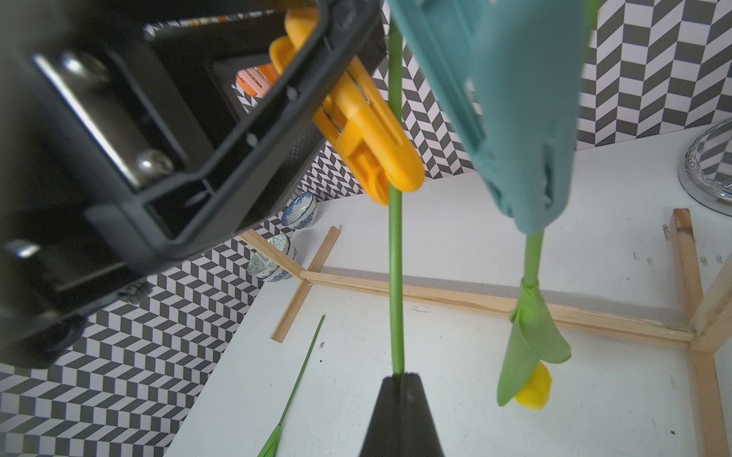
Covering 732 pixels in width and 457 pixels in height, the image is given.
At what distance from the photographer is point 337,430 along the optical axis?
1.155 feet

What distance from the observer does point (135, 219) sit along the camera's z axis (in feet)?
0.209

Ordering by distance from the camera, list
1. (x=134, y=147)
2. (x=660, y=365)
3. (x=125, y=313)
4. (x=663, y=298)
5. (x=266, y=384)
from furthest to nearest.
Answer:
(x=125, y=313)
(x=266, y=384)
(x=663, y=298)
(x=660, y=365)
(x=134, y=147)

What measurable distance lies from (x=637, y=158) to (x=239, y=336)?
2.576 ft

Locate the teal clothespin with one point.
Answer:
[514, 98]

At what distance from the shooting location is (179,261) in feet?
0.231

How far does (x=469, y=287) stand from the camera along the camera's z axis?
1.212ft

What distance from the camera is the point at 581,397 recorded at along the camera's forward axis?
0.815ft

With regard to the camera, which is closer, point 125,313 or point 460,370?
point 460,370

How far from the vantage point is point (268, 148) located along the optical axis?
0.069 meters

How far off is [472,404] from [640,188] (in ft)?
1.070

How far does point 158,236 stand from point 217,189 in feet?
0.059

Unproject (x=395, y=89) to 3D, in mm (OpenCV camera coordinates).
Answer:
(4, -45, 83)

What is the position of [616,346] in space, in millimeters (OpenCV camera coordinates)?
(233, 101, 255)

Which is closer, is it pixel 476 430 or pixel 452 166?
pixel 476 430

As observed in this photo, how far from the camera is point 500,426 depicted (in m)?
0.268

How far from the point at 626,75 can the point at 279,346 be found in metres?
0.672

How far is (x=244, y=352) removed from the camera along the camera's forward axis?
21.67 inches
